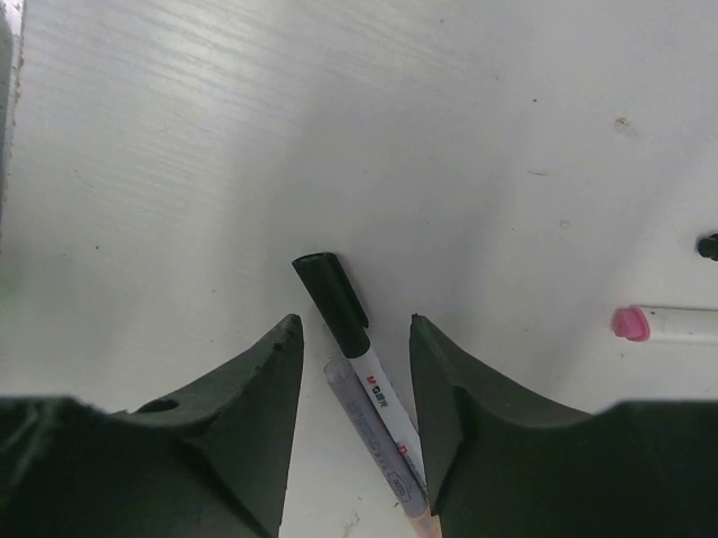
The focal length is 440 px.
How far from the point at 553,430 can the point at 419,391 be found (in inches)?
3.23

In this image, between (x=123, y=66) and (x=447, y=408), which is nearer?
(x=447, y=408)

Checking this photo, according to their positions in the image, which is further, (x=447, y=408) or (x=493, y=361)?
(x=493, y=361)

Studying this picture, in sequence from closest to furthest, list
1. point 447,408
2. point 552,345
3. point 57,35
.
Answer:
point 447,408 < point 57,35 < point 552,345

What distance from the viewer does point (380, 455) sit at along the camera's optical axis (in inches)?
6.97

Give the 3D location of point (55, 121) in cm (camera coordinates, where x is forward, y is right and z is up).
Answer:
(14.1, -10.0, 4.9)

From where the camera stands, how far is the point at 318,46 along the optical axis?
13.4 centimetres

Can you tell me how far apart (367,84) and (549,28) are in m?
0.058

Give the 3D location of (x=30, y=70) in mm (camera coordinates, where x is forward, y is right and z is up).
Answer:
(136, -104, 64)

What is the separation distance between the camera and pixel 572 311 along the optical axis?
0.541 feet

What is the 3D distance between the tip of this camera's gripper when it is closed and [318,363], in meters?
0.034

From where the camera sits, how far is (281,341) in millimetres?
113

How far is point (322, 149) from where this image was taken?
0.144m

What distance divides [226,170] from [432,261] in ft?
0.257

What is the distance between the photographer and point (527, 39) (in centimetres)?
13.3

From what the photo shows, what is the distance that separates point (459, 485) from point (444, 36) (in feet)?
0.407

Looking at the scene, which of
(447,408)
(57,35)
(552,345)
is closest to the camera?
(447,408)

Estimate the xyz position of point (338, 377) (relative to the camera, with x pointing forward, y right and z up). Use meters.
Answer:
(0.169, -0.009, -0.041)

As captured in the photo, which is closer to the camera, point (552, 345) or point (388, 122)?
point (388, 122)

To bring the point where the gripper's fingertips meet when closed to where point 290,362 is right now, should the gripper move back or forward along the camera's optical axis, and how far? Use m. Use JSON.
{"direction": "back", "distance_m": 0.032}

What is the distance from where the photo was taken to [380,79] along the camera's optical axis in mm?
137

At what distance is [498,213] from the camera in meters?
0.152

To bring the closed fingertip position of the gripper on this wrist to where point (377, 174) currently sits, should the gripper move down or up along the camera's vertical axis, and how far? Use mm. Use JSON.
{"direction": "up", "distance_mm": 51}

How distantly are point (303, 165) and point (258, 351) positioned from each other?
68 mm

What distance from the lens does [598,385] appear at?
0.578ft

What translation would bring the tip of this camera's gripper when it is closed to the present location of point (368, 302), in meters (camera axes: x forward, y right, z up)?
(0.014, 0.004, 0.006)

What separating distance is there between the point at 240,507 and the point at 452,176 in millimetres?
116
